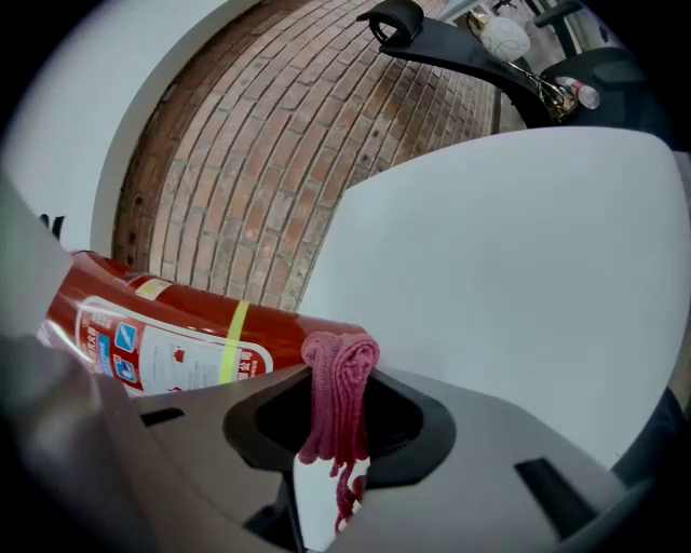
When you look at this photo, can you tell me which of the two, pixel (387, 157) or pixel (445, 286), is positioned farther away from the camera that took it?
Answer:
Farther: pixel (387, 157)
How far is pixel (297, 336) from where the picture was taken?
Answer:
That's 0.144 m.
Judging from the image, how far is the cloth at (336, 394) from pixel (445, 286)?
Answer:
Looks like 0.123 m.
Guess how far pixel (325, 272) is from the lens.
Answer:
I'd say 0.413 m.
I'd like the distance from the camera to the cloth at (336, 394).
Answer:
I'd estimate 0.080 m.
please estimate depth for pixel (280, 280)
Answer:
Roughly 0.502 m from the viewpoint.
